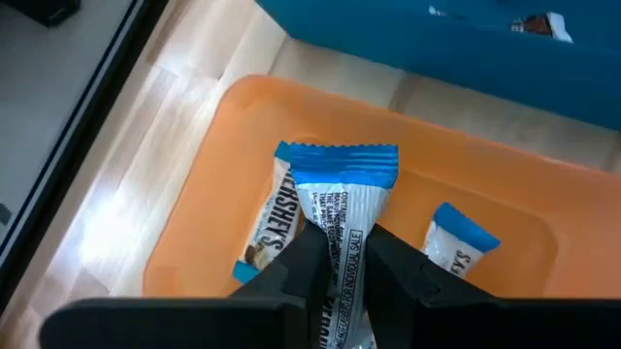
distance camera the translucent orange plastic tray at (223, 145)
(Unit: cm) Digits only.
16.6
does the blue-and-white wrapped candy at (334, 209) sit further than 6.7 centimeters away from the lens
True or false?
True.
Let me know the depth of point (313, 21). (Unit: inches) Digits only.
7.4
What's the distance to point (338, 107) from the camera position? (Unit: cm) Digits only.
14.8
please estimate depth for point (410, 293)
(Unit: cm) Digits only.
6.1
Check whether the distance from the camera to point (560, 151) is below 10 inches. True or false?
True.
